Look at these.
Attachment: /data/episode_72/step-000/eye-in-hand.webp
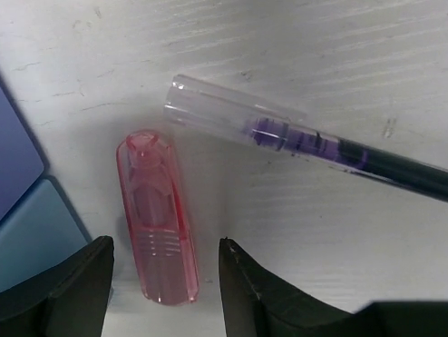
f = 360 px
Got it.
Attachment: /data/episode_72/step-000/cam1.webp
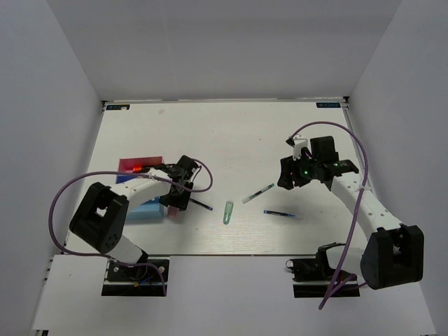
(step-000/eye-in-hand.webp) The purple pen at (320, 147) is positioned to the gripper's right.
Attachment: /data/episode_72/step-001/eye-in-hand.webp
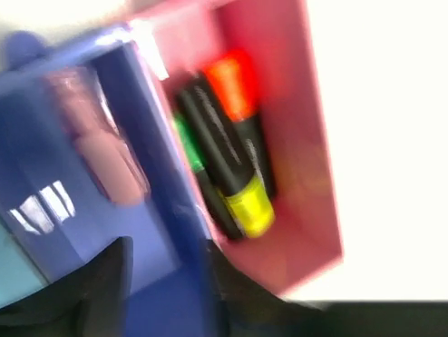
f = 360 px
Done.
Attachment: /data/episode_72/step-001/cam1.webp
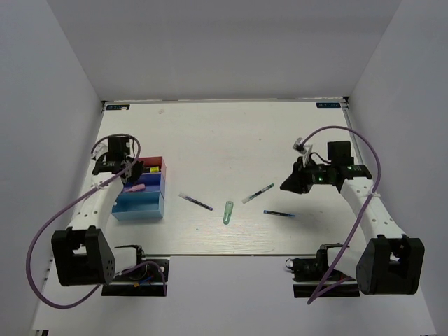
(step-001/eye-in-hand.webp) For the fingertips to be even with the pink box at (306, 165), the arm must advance 6.4 centimetres.
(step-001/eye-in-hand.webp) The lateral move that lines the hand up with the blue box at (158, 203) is 0.8 centimetres to the left.
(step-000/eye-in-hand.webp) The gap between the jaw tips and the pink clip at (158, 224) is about 1.3 centimetres.
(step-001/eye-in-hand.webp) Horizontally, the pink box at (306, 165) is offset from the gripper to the right.
